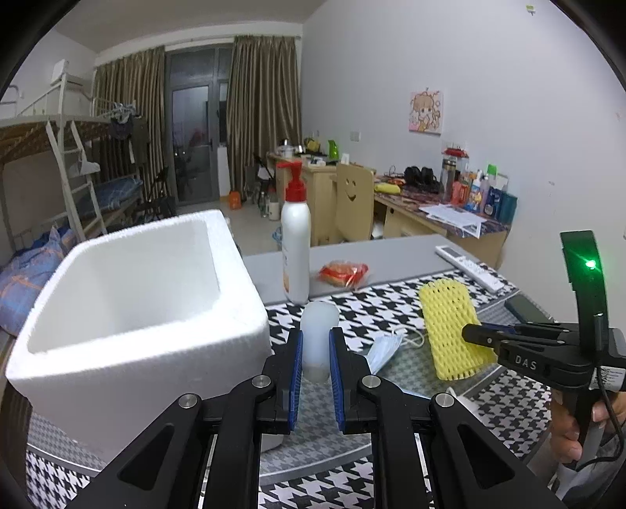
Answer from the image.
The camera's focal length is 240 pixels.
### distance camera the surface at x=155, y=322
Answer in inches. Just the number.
9.0

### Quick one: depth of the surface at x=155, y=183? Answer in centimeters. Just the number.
207.5

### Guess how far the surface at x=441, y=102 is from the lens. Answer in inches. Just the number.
41.6

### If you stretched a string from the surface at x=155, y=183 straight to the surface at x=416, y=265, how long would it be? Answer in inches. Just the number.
106.3

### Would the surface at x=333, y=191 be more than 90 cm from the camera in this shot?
yes

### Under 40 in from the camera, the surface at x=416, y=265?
yes

